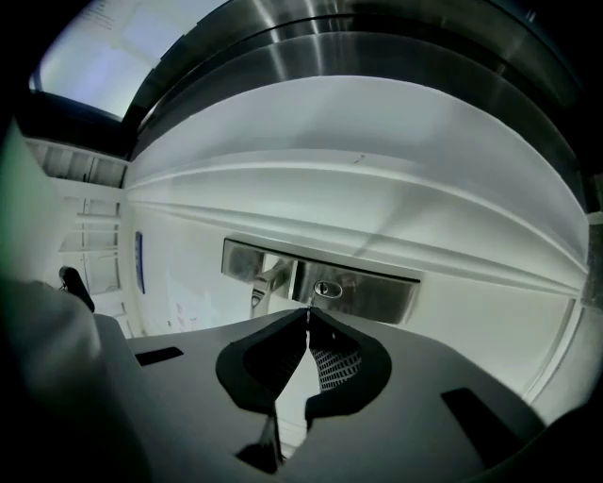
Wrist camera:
Comparing the surface at (401, 219) with the keyhole @ (323, 290), the object at greater depth is the keyhole @ (323, 290).
From where the picture was taken, the surface at (332, 282) is about 19.4 centimetres away.
A straight line from the keyhole @ (323, 290) to the surface at (211, 307) would be 26.3 centimetres long.
Seen from the camera, the surface at (211, 307) lies at a depth of 27.3 centimetres.
